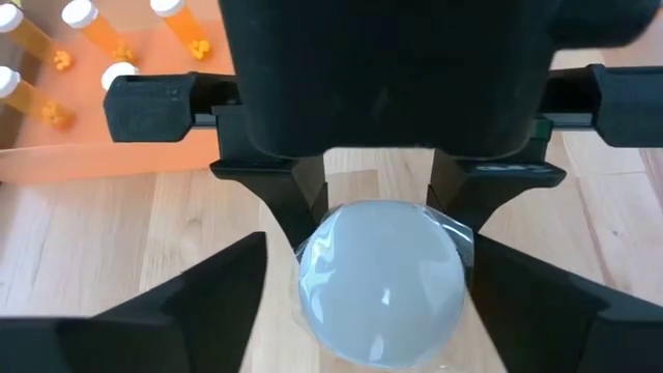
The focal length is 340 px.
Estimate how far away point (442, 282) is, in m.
0.090
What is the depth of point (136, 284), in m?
0.257
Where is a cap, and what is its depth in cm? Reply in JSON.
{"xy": [383, 280], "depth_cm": 9.2}
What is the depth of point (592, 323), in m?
0.058
